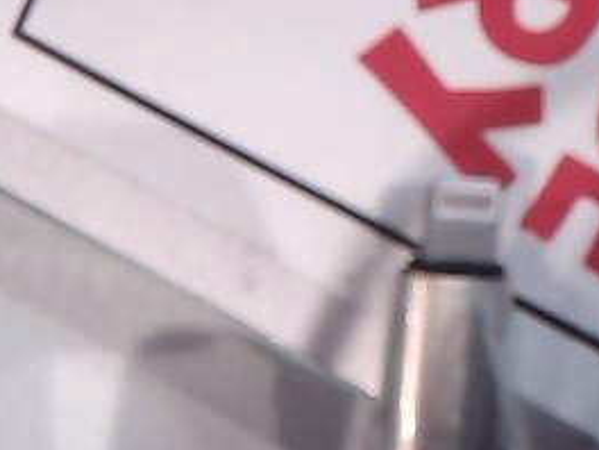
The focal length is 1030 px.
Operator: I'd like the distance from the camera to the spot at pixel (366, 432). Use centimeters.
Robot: 11.3
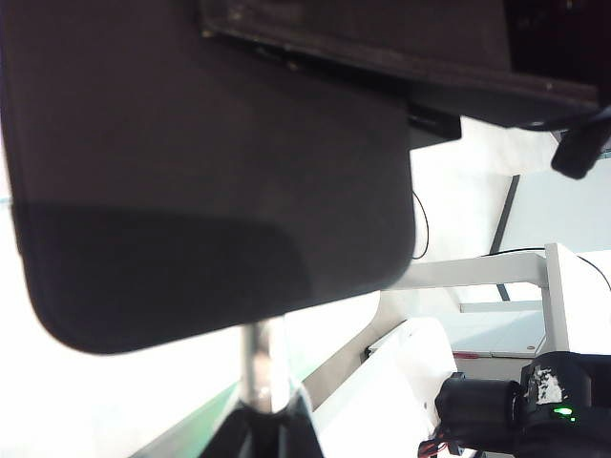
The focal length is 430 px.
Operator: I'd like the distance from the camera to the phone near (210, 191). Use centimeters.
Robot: 7.8
